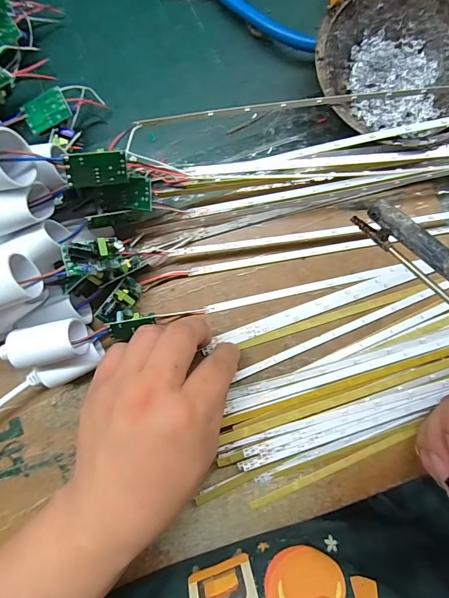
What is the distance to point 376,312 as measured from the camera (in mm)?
280

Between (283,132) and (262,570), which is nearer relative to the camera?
(262,570)

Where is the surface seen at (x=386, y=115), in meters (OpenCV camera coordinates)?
(0.131, -0.147, 0.291)

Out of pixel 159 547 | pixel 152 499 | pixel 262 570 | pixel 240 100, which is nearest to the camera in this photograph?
pixel 152 499

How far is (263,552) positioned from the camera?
0.25 metres

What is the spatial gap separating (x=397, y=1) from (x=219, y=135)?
0.547 feet

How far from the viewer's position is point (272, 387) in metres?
0.27

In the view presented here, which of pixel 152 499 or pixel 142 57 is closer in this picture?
pixel 152 499

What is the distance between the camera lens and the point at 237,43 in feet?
1.02

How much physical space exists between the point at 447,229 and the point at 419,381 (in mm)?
125

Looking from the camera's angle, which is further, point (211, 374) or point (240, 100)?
point (240, 100)

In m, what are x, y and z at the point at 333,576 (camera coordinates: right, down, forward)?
(0.070, 0.178, 0.230)

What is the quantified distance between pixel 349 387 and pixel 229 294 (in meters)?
0.11

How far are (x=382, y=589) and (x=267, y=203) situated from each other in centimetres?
27.1

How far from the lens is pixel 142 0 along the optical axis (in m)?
0.32

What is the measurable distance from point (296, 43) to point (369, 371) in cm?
26.8

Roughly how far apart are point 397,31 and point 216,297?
10.22 inches

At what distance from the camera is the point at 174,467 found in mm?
196

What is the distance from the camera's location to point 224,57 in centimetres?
31.1

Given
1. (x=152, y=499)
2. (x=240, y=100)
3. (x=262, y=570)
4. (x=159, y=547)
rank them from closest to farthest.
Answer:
(x=152, y=499)
(x=262, y=570)
(x=159, y=547)
(x=240, y=100)

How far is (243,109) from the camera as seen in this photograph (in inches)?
9.87

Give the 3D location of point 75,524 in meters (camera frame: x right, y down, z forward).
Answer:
(-0.080, 0.123, 0.202)

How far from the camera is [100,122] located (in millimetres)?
309
